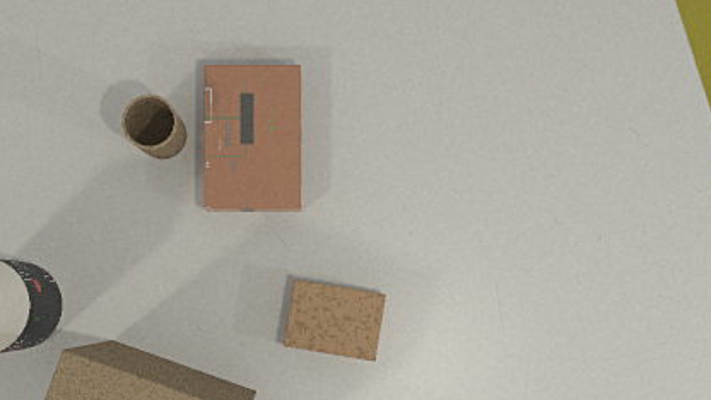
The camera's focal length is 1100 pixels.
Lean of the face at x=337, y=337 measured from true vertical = 90 degrees
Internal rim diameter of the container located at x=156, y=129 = 34 millimetres
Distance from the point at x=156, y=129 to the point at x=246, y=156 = 77 millimetres
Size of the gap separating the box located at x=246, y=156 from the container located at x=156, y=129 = 15 millimetres
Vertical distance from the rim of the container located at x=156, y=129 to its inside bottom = 61 millimetres
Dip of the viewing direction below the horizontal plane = 85 degrees
